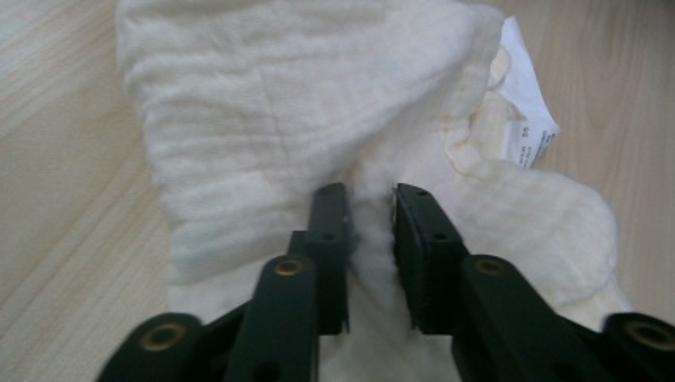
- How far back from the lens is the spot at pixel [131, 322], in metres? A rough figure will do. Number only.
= 0.09
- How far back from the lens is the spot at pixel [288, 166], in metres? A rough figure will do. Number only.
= 0.10
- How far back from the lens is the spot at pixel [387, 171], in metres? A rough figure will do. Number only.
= 0.11
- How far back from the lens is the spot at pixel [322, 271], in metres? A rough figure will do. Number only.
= 0.07
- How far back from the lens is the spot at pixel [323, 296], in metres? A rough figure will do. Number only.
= 0.07
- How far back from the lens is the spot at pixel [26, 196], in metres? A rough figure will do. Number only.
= 0.10
